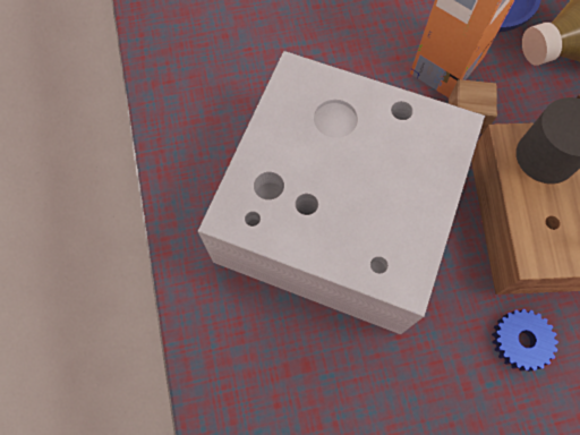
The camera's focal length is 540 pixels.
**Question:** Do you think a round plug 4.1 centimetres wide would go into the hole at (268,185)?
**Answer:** No

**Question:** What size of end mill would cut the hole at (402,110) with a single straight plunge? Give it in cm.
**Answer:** 1.5

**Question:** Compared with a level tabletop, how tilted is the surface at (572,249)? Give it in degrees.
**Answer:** 0

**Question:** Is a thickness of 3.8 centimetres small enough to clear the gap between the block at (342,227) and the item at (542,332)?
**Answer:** Yes

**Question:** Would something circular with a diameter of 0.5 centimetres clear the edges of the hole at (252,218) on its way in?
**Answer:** Yes

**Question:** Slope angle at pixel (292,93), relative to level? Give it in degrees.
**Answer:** 0

